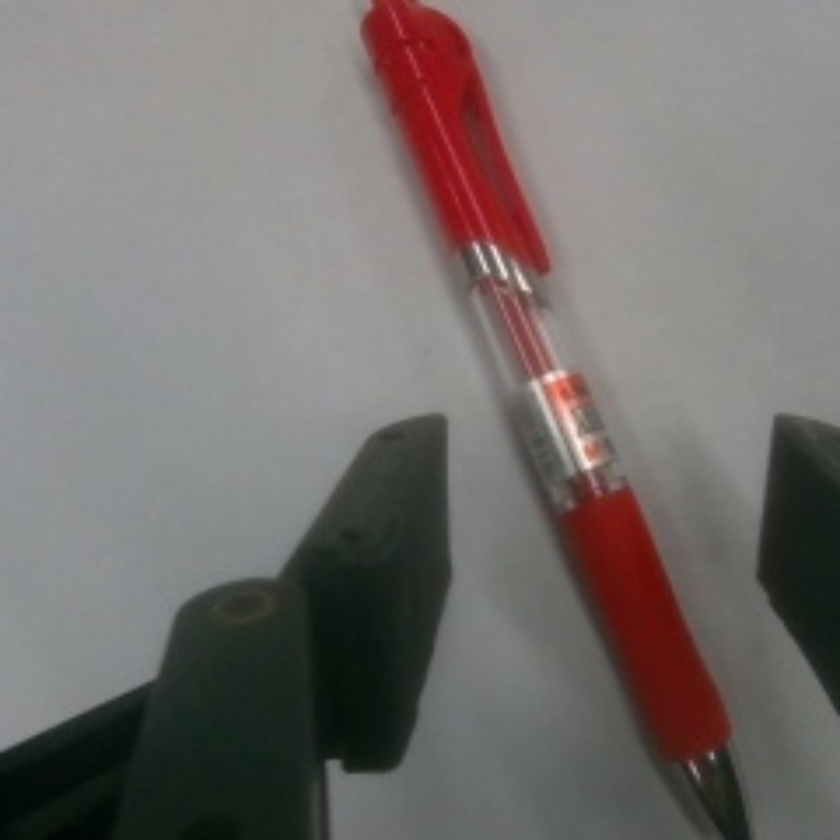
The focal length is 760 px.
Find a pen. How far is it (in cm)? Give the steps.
Pixel: (418, 43)
Endpoints: (522, 435), (593, 406)
Span in pixels = √((593 − 522)² + (435 − 406)²) = 77 px
Physical span ≈ 1.2 cm
Depth = focal length × physical span / span in pixels = 760 × 1.2 / 77 = 11.8 cm
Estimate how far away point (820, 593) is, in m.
0.081
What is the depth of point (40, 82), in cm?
13.0
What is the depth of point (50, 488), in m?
0.120
